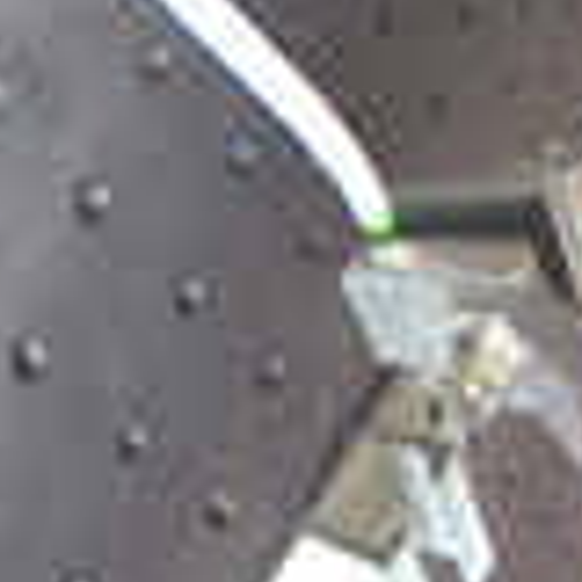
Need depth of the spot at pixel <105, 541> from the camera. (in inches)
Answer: 5.2in
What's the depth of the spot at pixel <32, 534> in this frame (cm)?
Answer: 12.2cm
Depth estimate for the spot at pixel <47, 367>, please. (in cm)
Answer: 12.4cm
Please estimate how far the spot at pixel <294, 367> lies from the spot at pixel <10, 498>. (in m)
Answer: 0.065m
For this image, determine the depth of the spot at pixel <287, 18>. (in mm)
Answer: 160mm
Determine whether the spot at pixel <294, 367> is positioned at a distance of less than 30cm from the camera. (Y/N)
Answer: Y
